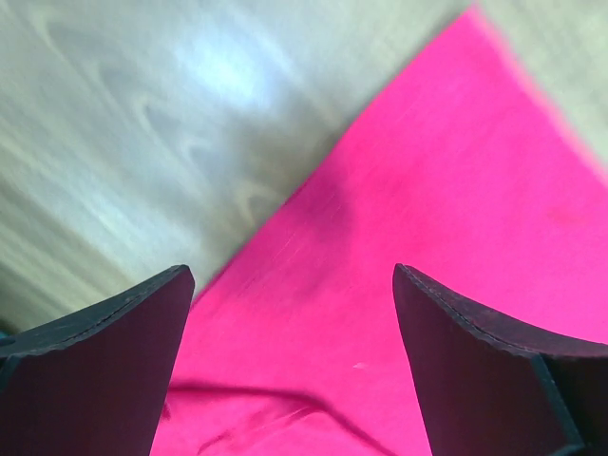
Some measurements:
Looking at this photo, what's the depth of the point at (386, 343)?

It's roughly 21 cm from the lens.

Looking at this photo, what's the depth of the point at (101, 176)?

It's roughly 18 cm from the lens.

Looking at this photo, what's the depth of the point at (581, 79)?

It's roughly 18 cm from the lens.

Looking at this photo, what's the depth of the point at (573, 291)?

It's roughly 21 cm from the lens.

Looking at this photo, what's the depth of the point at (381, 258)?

It's roughly 20 cm from the lens.

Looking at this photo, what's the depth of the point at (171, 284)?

It's roughly 13 cm from the lens.

